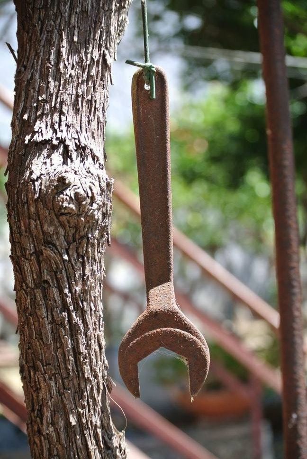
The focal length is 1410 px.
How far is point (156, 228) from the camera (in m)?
1.15
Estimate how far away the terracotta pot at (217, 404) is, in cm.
484.0
